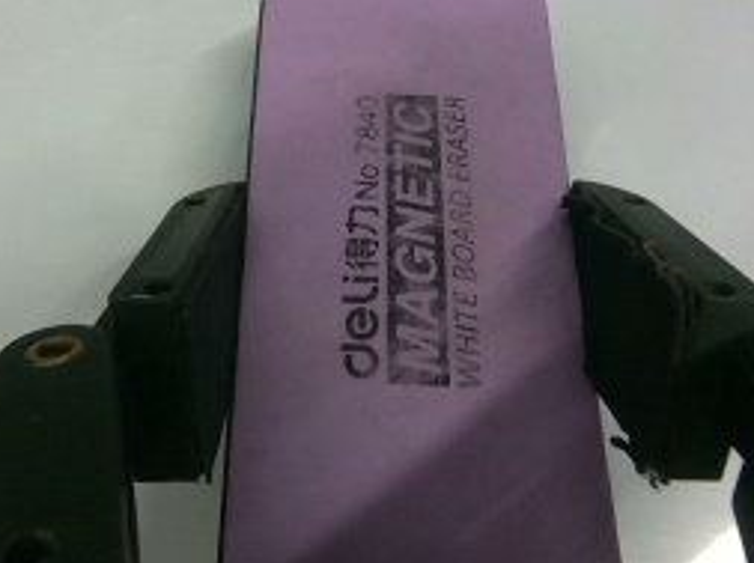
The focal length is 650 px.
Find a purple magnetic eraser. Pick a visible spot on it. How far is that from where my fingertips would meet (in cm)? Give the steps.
Where the fingertips would meet: pixel (404, 248), depth ~ 11.2 cm
Purple magnetic eraser: pixel (418, 457), depth ~ 7.7 cm
Forward = object depth - fingertip depth = 7.7 - 11.2 = -3.5 cm
Right of the fingertips ~ -0.2 cm
Down from the fingertips ~ 2.3 cm
Total distance = sqrt(forward**2 + right**2 + down**2) = sqrt((-3.5)**2 + (-0.2)**2 + 2.3**2) = 4.2 cm
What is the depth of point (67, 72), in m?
0.143
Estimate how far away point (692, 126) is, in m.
0.138
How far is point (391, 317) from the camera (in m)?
0.083
